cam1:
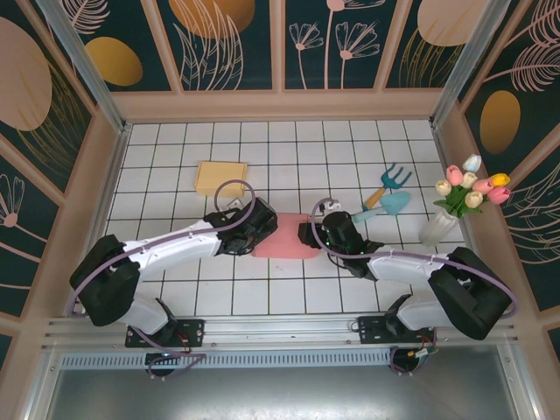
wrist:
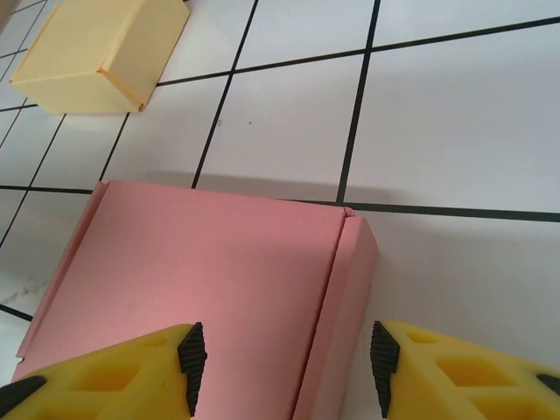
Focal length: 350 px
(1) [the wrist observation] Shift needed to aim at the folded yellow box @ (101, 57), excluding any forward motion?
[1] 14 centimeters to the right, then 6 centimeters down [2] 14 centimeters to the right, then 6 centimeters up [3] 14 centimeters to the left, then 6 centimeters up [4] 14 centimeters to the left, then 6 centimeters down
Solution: 3
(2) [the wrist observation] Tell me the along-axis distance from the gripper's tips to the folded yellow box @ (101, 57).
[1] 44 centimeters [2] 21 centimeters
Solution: 2
